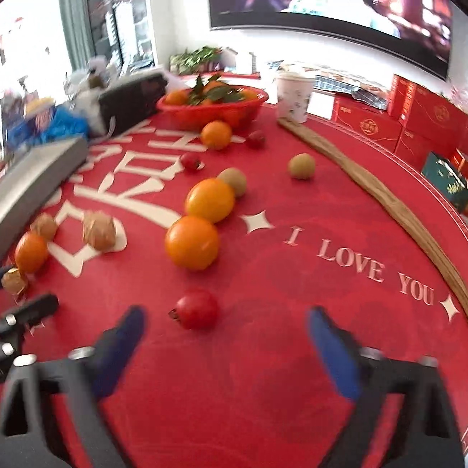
Question: If the red cherry tomato at [190, 161] should be pushed away from the paper cup, do the fingers go on its right or left side in the camera image?
Answer: right

Question: Which edge should a side-to-side scan start from, left or right, if the paper cup is meant to come ahead of the small red tomato at [197, 311]?
Answer: right

Question: With one ping from a sonar on the camera, would it pick up the echo off the red cherry tomato at [190, 161] after the one off the small red tomato at [197, 311]?
Answer: yes

Question: Which would need a bigger patch of clear table to be put down, the paper cup or the small red tomato at [197, 311]?
Answer: the paper cup

Question: If the small red tomato at [197, 311] were moved to exactly where the red cherry tomato at [190, 161] is, would it look smaller in the photo?
Answer: yes

